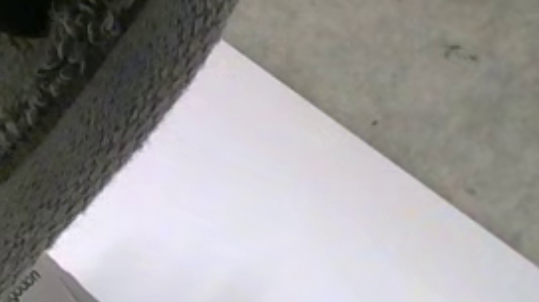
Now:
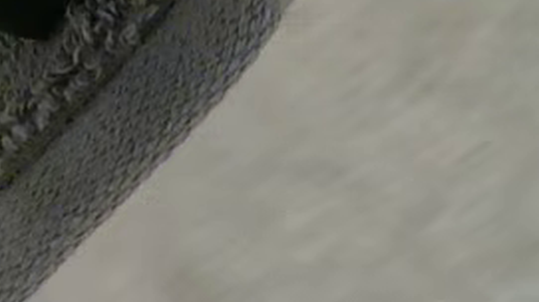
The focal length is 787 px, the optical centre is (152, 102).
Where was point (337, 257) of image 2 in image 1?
out of view
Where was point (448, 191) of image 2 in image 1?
out of view
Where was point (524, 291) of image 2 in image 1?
out of view
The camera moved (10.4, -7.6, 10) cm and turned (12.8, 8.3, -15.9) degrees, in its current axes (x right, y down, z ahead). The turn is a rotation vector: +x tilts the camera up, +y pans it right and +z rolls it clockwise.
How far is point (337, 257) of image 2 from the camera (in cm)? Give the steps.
In image 1: out of view, so can't triangulate
Depth: about 53.2 cm
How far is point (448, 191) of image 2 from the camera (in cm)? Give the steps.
In image 1: out of view, so can't triangulate
Depth: about 51.5 cm
